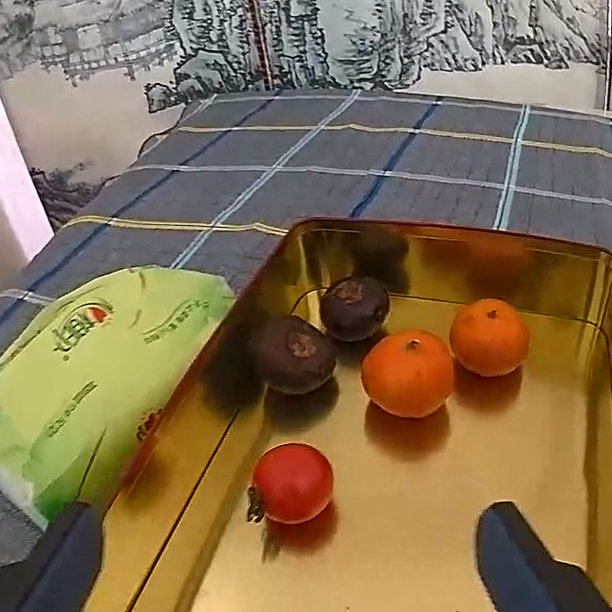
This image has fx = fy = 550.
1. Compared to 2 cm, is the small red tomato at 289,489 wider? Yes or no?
Yes.
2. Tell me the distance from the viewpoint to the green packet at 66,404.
20.6 cm.
